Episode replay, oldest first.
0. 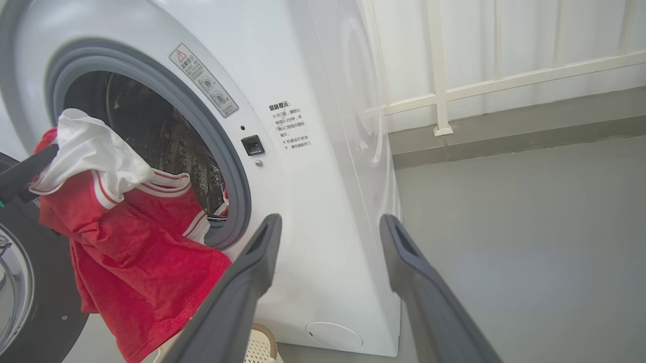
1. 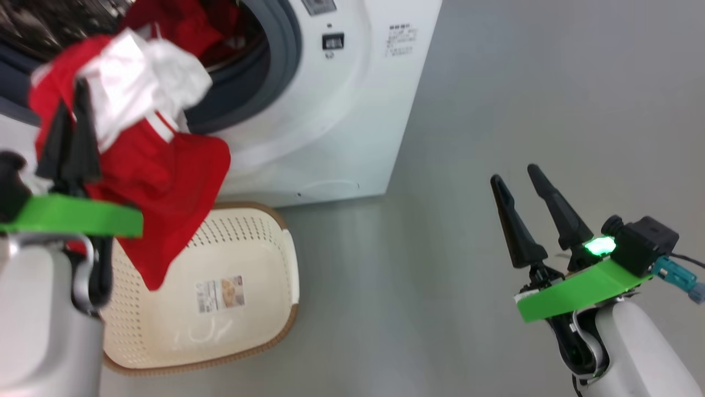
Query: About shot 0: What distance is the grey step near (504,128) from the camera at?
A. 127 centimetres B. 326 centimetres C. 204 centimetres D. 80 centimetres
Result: D.
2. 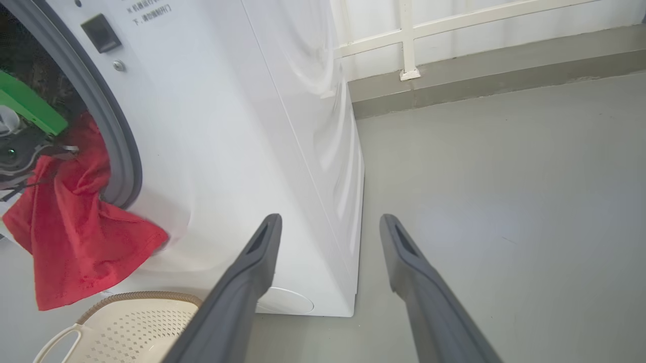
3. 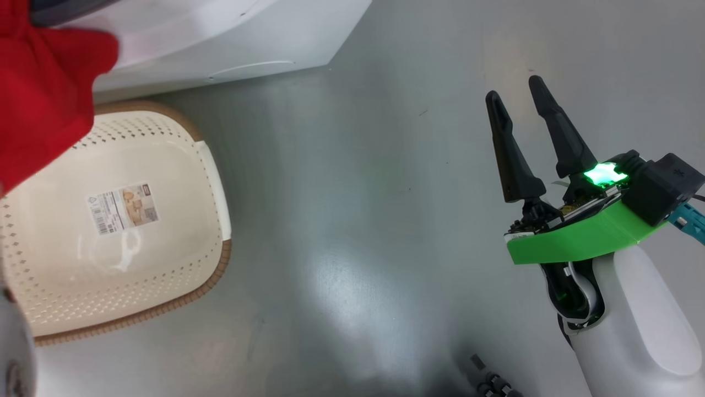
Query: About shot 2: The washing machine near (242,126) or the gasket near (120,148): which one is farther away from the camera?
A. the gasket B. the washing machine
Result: A.
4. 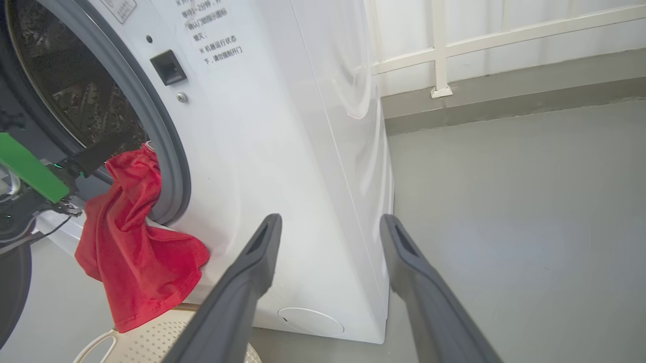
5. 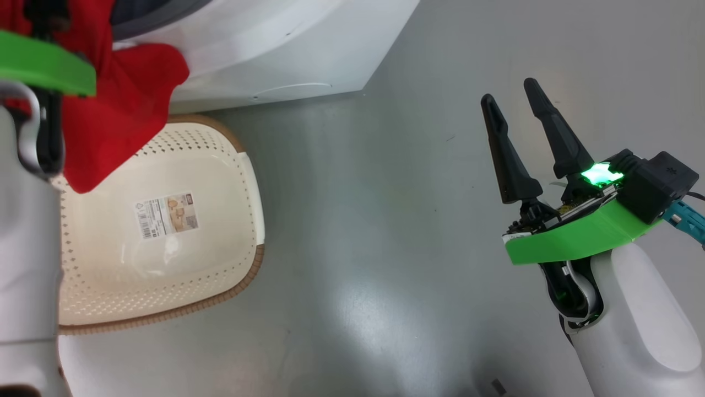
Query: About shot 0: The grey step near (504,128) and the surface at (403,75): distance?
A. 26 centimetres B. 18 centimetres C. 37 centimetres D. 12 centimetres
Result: C.
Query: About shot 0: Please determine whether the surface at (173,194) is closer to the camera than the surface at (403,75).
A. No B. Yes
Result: B.
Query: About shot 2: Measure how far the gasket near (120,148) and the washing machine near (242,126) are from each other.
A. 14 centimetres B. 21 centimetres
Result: A.
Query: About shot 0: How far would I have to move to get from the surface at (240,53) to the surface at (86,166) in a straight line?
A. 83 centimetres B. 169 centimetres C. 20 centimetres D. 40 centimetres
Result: C.
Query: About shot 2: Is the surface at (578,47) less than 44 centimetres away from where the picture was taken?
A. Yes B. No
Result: B.
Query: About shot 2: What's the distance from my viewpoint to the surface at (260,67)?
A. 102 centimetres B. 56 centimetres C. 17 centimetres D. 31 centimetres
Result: C.
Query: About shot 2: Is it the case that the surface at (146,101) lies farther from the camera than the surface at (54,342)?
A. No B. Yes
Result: A.
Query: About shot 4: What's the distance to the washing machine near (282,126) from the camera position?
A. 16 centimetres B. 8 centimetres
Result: A.
